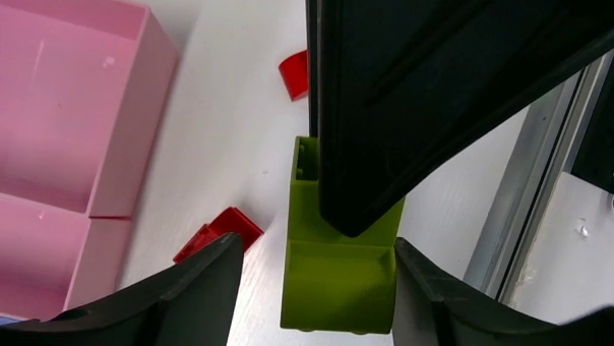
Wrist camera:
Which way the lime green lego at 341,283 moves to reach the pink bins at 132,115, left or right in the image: left.
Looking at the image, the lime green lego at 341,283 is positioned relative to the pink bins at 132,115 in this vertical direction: down.
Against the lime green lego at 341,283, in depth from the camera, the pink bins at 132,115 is farther.
